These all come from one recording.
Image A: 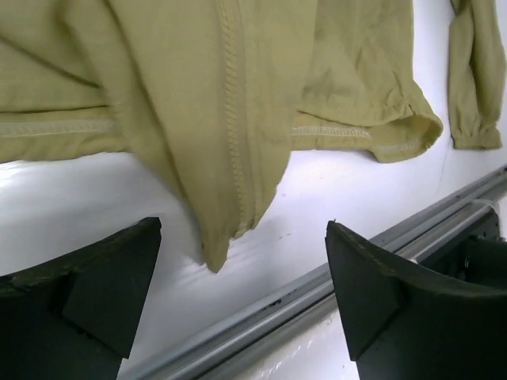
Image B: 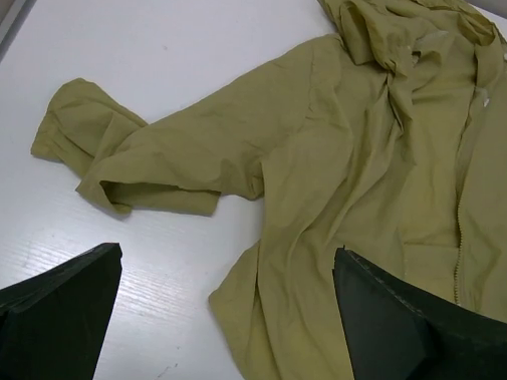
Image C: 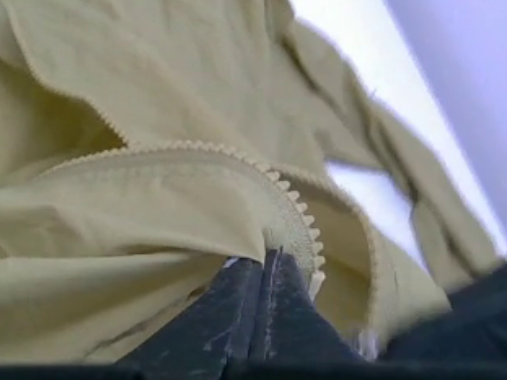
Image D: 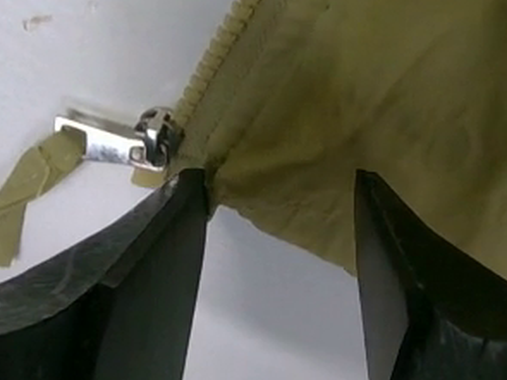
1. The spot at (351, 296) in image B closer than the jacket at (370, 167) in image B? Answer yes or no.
Yes.
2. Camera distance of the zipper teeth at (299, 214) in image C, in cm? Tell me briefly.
The depth is 15.1 cm.
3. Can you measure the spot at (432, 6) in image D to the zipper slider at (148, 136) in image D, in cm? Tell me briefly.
Straight line: 6.7 cm.
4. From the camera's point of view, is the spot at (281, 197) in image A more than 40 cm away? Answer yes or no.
No.
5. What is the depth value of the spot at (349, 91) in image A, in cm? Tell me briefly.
Its depth is about 22.9 cm.
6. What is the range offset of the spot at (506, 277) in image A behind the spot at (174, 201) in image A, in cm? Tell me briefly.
Something like 14.4 cm.
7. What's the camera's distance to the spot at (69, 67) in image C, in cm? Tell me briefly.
38.5 cm from the camera.
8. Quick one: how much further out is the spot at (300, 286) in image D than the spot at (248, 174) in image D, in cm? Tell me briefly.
It's 3.1 cm deeper.
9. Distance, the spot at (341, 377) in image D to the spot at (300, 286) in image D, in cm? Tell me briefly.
About 4.0 cm apart.
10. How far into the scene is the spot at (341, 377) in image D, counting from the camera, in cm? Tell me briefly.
Around 20.4 cm.
